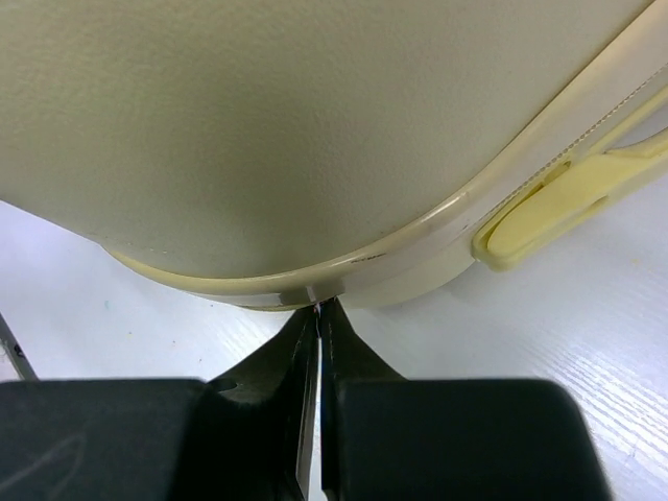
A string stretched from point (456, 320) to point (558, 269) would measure 0.055 m.
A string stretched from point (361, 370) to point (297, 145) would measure 0.045 m.
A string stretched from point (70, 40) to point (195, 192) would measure 0.029 m.
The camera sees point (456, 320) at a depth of 0.206 m.
